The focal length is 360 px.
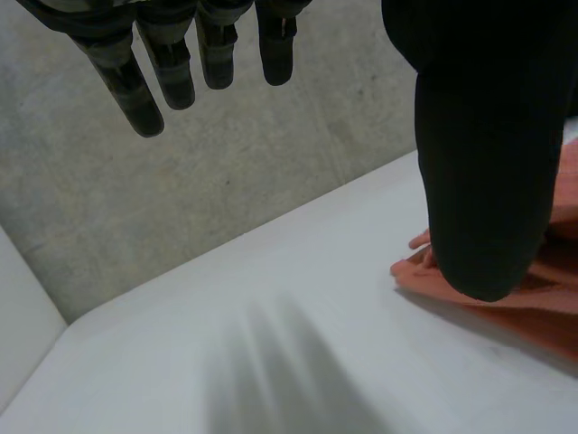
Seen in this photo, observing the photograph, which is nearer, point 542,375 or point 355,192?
point 542,375

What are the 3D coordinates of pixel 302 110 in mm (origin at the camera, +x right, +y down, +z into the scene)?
(25, -206, 667)

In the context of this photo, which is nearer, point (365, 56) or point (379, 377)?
point (379, 377)

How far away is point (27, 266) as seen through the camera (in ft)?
1.92

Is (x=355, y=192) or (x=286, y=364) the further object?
(x=355, y=192)

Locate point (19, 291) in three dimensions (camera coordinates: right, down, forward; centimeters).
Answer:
(-40.7, 10.8, 52.9)

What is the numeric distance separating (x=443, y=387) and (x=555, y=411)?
0.166 feet

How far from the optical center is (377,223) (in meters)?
0.45

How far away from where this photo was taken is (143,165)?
610 millimetres

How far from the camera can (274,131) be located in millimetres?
659

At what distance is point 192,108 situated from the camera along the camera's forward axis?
616mm

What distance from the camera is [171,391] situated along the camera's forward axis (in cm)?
30.2

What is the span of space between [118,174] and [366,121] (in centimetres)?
47.0

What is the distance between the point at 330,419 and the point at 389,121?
62.4 cm

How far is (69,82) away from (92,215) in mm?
217

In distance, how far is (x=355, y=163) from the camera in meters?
0.71

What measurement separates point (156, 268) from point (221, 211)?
0.16 m

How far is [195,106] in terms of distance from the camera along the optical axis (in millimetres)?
617

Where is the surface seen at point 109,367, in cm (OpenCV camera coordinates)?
(-20.0, 16.3, 39.0)

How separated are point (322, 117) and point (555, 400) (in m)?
0.59

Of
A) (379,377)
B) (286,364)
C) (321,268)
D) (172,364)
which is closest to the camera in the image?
(379,377)

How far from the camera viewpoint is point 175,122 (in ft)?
2.01

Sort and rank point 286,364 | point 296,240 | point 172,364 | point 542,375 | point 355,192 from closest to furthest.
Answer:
1. point 542,375
2. point 286,364
3. point 172,364
4. point 296,240
5. point 355,192
